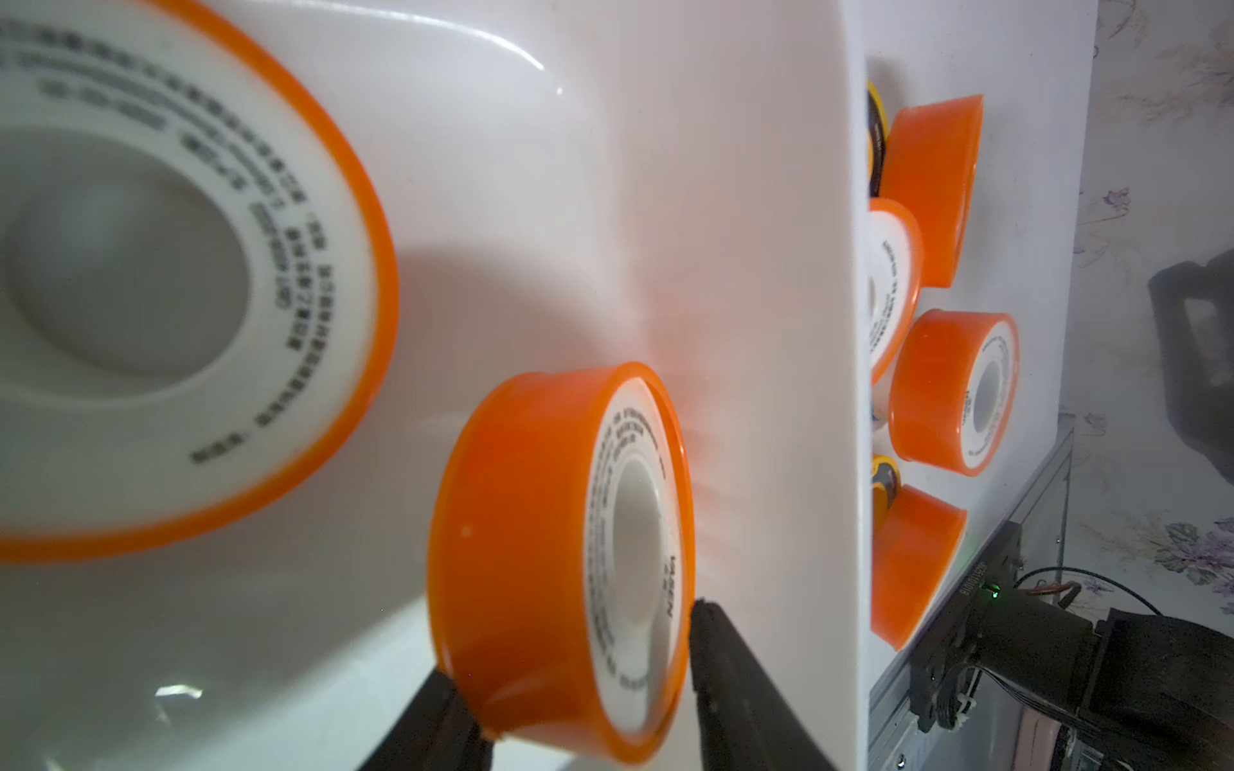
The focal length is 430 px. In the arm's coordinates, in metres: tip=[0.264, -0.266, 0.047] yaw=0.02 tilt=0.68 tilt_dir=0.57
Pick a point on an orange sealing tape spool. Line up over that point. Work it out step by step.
Orange sealing tape spool: at (957, 367)
Going straight down, the gripper lands at: (542, 554)
Gap right in the picture ~ 0.167 m
Gap up in the picture ~ 0.043 m
Picture right, in the arm's axes = (cos(yaw), sin(yaw)) = (cos(0.02), sin(0.02)) = (1.000, 0.020)
Picture up, in the arm's axes = (-sin(yaw), cos(yaw)) = (-0.020, 1.000)
Move = gap right * picture right + gap up * picture up = 0.167 * (1.000, 0.020) + 0.043 * (-0.020, 1.000) = (0.166, 0.046) m
Target = tip + move = (0.264, -0.266) + (0.166, 0.046) = (0.430, -0.220) m
Distance to move = sqrt(0.166**2 + 0.046**2) = 0.172 m
Lined up before moving (within 0.02 m)? 0.172 >= 0.02, so no
